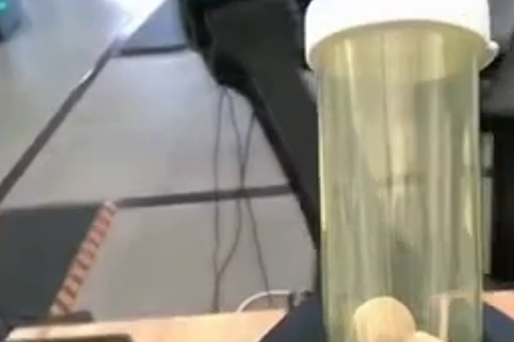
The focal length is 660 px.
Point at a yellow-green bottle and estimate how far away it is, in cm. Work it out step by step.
Location: (398, 250)
Edges: (320, 225), (481, 216)
Size in pixels = sqrt((481 - 320)^2 + (225 - 216)^2) = 161 px
True size: about 2.1 cm
Depth = focal length * true size / size in pixels = 660 * 2.1 / 161 = 8.6 cm
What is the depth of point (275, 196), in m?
2.408
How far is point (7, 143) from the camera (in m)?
3.016
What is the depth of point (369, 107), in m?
0.083
